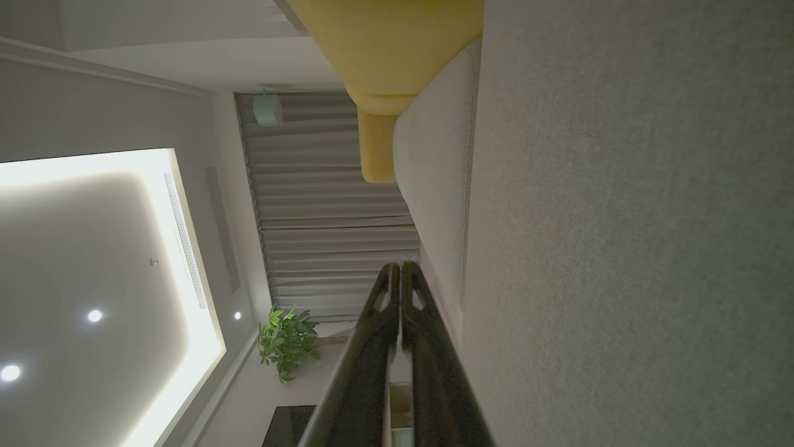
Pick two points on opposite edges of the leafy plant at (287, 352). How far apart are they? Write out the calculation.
Real span ≈ 74.2 cm
Opposite edges: (285, 314), (290, 380)
Apparent span = √((290 − 285)² + (380 − 314)²) = 66 px
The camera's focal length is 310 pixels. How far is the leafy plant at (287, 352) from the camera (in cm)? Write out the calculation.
Distance from the camera = focal length × real span / apparent span = 310 × 74.2 / 66 = 348.5 cm
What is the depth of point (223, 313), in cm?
362.7
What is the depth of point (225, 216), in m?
3.749
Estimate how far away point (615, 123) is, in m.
0.144
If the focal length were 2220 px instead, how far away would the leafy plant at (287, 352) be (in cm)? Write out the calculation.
Distance from the camera = focal length × real span / apparent span = 2220 × 74.2 / 66 = 2495.8 cm
